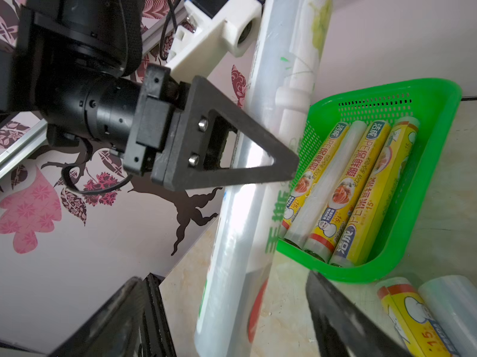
> Once the photo is flipped left to right, which side of the frame holds the yellow roll, right or left?
left
> Moving the yellow roll the greatest distance sideways to touch a side border, which border, right or left, would it touch?
left
> Swinging the camera left or right would put the basket at column 428, row 154 closer to the centre of view. Which is it?
right
